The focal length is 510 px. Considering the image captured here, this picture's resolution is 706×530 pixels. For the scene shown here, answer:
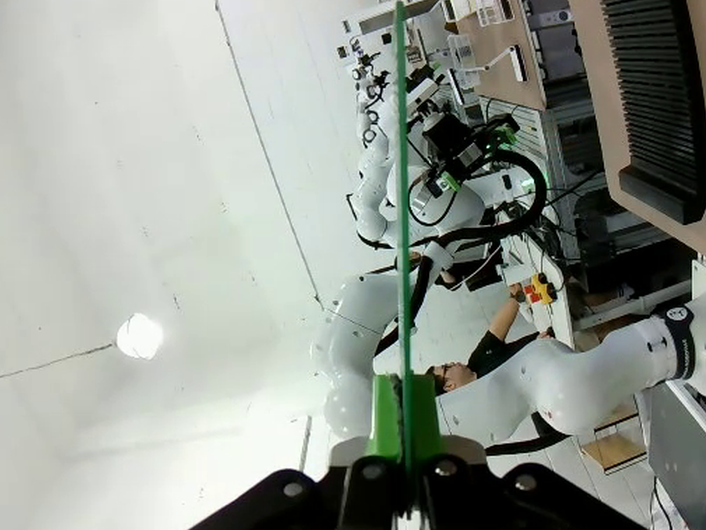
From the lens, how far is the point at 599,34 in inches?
25.26

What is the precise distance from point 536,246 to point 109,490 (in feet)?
13.026

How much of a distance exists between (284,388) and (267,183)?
1951 millimetres

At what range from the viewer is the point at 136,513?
3467mm

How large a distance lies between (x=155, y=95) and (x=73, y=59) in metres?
1.006

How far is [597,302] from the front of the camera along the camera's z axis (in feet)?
7.123

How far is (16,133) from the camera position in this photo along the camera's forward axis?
4323mm

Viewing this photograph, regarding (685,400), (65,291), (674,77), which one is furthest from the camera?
(65,291)

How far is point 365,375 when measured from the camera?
82.0 cm

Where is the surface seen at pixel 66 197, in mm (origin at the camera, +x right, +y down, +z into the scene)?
(-2990, -694, 4631)

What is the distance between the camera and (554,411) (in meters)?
0.690

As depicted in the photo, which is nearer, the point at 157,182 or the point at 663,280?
the point at 663,280

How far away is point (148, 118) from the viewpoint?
4441mm

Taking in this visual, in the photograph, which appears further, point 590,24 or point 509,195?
point 509,195

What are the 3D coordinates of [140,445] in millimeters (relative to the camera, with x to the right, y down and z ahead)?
(-2031, 1689, 4275)

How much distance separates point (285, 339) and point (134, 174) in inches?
92.51

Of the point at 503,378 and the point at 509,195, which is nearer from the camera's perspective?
the point at 503,378

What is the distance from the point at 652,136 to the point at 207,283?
4943 millimetres

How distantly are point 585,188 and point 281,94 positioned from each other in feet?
11.120

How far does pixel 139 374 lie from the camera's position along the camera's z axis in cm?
550.7

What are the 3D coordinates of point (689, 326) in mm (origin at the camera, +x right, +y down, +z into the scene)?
(539, 99, 679)

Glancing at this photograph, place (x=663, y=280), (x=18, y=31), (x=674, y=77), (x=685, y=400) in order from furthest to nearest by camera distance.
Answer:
(x=18, y=31) > (x=663, y=280) > (x=685, y=400) > (x=674, y=77)

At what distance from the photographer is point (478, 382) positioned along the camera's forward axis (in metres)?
0.797
